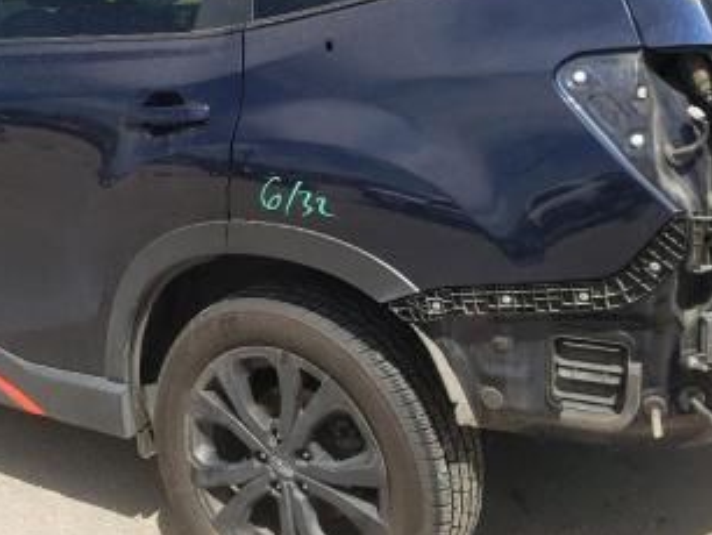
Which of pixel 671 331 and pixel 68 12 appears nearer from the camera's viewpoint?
pixel 671 331

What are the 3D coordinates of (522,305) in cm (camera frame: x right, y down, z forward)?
(33, 8, 259)

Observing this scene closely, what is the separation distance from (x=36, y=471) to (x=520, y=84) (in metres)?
2.13

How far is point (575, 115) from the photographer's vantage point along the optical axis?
2.48 meters

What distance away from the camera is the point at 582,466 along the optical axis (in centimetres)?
395

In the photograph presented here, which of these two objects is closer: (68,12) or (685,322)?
(685,322)

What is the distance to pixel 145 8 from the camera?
309 centimetres

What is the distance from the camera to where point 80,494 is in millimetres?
3747

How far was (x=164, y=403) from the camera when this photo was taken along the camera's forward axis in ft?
10.4

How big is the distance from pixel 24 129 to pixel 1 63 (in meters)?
0.22

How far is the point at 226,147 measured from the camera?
112 inches

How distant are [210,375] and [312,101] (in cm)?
75

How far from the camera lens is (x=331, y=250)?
2736 millimetres

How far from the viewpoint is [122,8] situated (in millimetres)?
3132

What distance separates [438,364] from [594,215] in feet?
1.65

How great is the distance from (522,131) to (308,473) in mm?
990

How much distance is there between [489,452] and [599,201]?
1.65 metres

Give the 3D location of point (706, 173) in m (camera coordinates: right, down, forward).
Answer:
(0.67, -0.18, 2.48)

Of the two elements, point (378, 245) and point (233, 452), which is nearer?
point (378, 245)

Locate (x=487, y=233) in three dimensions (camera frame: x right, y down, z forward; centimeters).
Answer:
(26, -7, 257)

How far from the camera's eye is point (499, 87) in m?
2.55
